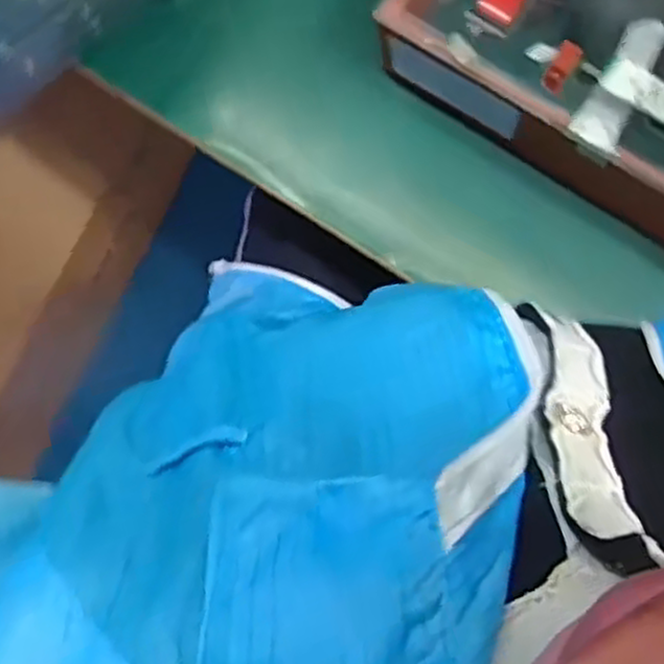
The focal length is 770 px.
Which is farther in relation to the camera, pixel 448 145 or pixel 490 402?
pixel 448 145

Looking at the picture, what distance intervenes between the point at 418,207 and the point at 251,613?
0.414 meters

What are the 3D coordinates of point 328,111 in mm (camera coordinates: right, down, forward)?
(-2, -171, 576)

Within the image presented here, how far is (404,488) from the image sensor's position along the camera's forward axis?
22.4cm

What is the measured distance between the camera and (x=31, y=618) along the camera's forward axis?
23.3 centimetres

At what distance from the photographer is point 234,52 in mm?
560

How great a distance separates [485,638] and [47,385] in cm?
104.7

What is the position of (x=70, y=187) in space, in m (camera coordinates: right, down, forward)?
(-0.345, -0.201, 1.054)

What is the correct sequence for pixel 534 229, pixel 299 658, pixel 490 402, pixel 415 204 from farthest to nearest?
1. pixel 415 204
2. pixel 534 229
3. pixel 490 402
4. pixel 299 658

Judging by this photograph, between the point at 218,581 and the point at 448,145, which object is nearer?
the point at 218,581

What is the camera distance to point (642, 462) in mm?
274

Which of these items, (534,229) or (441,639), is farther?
(534,229)

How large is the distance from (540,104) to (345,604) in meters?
0.287

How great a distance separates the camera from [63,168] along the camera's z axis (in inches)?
39.80

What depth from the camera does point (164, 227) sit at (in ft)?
4.067

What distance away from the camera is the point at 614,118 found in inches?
14.98

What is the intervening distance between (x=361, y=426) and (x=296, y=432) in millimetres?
22

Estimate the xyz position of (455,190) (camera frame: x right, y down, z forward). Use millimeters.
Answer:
(94, -108, 565)

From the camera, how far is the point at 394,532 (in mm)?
218

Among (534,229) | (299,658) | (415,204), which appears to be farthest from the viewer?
(415,204)

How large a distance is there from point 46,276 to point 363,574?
988 mm

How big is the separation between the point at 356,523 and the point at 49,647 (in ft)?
0.270

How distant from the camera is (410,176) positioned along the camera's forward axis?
1.895ft
